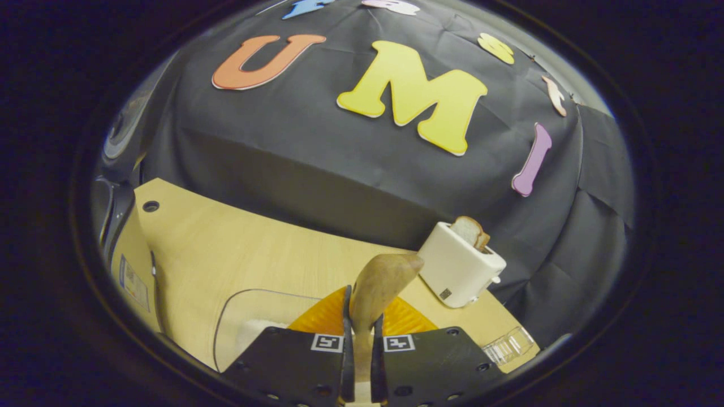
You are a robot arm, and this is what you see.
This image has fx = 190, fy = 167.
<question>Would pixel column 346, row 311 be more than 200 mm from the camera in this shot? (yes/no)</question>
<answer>No</answer>
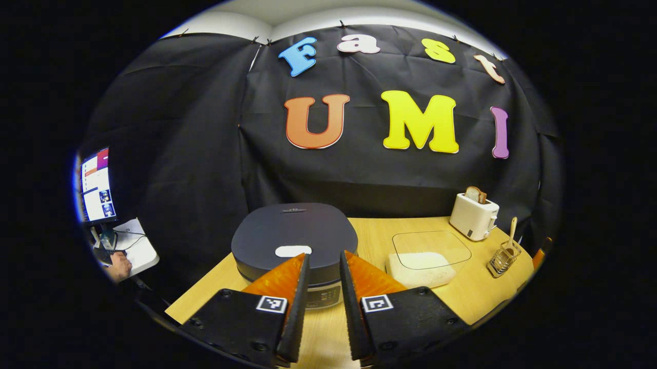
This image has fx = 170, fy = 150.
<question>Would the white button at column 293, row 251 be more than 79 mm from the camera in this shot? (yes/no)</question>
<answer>Yes</answer>
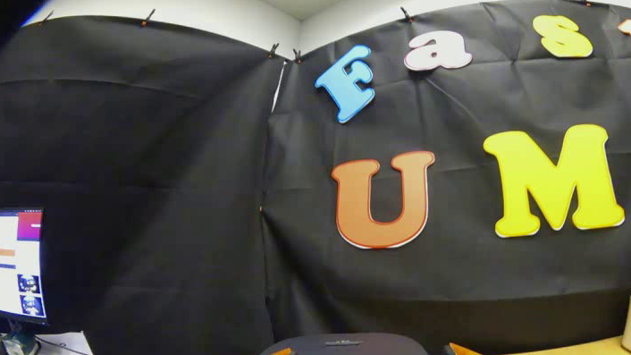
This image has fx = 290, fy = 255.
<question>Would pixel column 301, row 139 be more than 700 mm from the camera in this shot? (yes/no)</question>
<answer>Yes</answer>
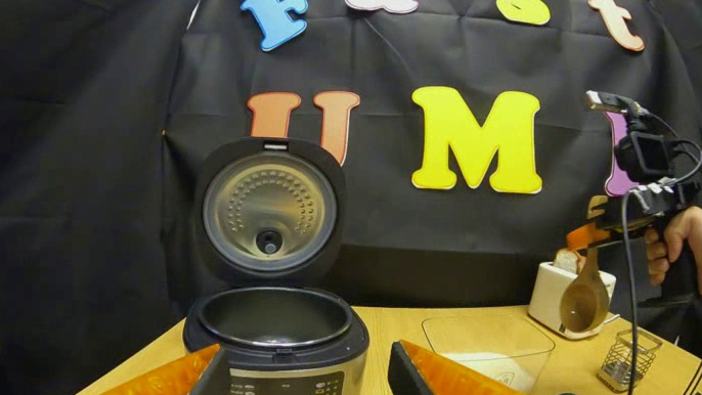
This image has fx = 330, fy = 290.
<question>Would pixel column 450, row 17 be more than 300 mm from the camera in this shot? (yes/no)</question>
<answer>Yes</answer>
